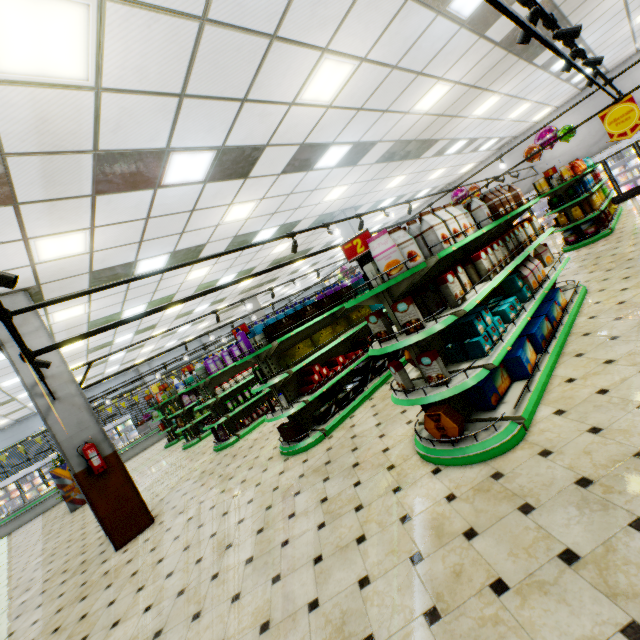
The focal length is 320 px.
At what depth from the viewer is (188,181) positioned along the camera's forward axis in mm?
5422

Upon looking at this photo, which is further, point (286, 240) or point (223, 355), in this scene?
point (286, 240)

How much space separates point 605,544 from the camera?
185 cm

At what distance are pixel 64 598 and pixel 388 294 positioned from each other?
672 cm

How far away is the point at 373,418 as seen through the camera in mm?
5371

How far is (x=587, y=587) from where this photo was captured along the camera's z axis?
1.70m

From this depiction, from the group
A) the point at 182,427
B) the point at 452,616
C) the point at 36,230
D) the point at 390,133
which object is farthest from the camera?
the point at 182,427

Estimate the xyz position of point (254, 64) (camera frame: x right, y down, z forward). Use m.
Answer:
(-0.80, -3.10, 3.89)

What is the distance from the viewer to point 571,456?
255 cm

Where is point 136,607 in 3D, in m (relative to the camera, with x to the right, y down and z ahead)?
(-2.12, 3.33, 3.71)

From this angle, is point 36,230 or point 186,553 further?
point 36,230

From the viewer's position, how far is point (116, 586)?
4.44m

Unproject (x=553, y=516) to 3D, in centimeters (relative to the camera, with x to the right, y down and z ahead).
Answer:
(158, 133, 216)

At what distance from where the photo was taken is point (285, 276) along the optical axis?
19.4 meters

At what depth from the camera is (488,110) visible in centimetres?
988

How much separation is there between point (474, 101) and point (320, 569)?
424 inches

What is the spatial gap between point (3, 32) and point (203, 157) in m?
2.68

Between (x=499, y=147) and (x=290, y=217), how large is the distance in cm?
1288

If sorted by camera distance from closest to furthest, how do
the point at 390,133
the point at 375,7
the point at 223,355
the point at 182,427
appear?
the point at 375,7
the point at 390,133
the point at 223,355
the point at 182,427

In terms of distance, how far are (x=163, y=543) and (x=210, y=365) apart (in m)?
4.59

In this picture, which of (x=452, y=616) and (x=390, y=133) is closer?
(x=452, y=616)

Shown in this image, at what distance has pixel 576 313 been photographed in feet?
16.6

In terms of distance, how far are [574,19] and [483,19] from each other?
373cm
